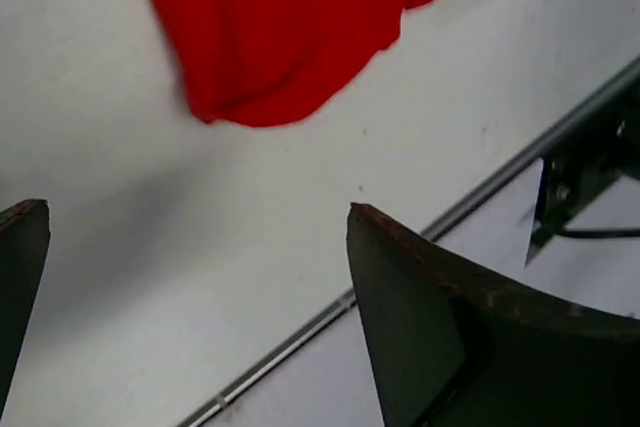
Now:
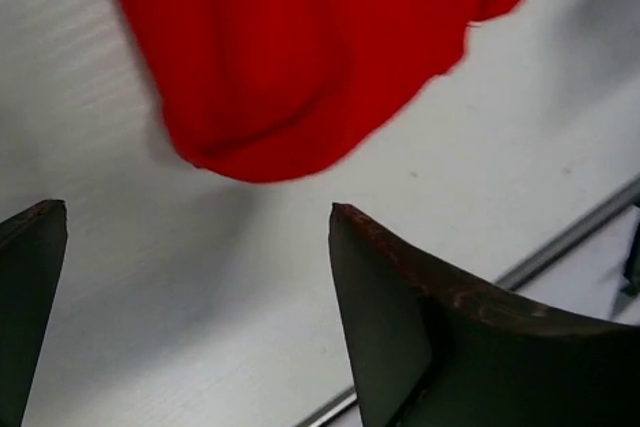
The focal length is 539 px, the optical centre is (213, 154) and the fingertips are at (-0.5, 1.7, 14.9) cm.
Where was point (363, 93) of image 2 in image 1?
[327, 68]
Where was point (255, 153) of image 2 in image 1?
[251, 110]
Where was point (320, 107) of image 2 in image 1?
[297, 78]
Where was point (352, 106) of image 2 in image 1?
[319, 77]
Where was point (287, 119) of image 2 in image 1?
[274, 88]
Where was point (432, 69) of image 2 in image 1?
[377, 45]
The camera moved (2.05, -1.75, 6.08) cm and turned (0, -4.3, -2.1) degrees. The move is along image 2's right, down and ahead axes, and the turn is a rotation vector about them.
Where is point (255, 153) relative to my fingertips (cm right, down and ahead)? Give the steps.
Same point in image 1: (251, 110)
Lens distortion: small
Corrected for the turn = (251, 110) rotated by (0, 4.3, 2.1) degrees = (294, 112)
Shift in y = 112 - 153 = -41 px
Pixels from centre = 112 - 154 = -42 px
Depth = (focal length × move down - pixels from centre × move ahead) / shift = (539 × (-1.75) - (-42) × 6.08) / (-41) = (-943.25 - (-255.36)) / (-41) = -687.89 / (-41) = 16.8 cm
Right of the camera = (x - centre x) × depth / focal length = (255 - 213) × 16.8 / 539 = 1.3 cm
Down from the camera = (y - centre y) × depth / focal length = (153 - 154) × 16.8 / 539 = 0.0 cm
Offset = (right, down, depth) - fingertips = (1.3, 0.0, 16.8) - (-0.5, 1.7, 14.9) = (1.8, -1.7, 1.9) cm
Between the fingers? no
